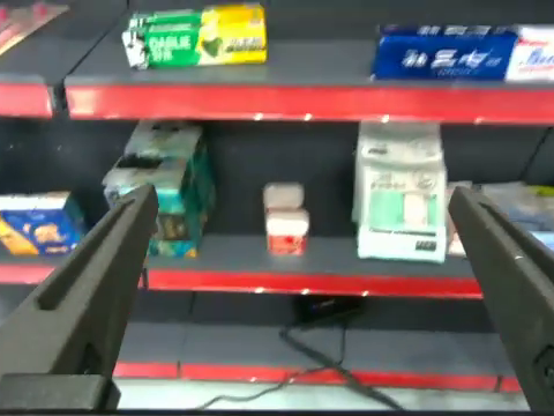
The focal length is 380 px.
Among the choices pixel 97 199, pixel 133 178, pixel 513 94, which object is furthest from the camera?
pixel 97 199

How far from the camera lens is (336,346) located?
0.995 m

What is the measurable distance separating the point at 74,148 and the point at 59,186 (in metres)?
0.134

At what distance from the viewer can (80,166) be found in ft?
2.902

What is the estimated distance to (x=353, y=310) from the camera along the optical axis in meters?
1.039

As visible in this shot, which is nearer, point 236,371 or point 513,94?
point 513,94

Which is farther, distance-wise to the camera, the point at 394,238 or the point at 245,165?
the point at 245,165

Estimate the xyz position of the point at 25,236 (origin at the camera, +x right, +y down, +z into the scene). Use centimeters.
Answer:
(-46.2, 5.2, 69.6)

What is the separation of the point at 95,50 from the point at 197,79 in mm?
176

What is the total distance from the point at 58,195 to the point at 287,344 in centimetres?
64.3

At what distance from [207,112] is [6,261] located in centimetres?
54.3

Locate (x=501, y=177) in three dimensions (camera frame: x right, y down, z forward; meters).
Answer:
(0.536, -0.073, 0.901)

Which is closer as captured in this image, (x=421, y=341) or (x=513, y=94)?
(x=513, y=94)

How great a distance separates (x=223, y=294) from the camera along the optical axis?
1.075 metres

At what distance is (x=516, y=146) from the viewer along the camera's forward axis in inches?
33.36

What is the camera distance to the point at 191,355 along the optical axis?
947 millimetres

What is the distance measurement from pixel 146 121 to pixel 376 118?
482 mm

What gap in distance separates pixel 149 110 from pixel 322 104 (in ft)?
0.713

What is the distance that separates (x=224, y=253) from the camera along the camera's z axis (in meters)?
0.761

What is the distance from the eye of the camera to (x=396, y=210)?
29.53 inches

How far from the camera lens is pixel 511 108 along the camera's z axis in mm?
467

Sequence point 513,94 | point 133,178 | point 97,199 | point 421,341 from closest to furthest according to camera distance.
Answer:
point 513,94
point 133,178
point 97,199
point 421,341

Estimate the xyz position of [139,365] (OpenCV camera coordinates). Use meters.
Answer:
(-0.338, 0.387, 0.923)
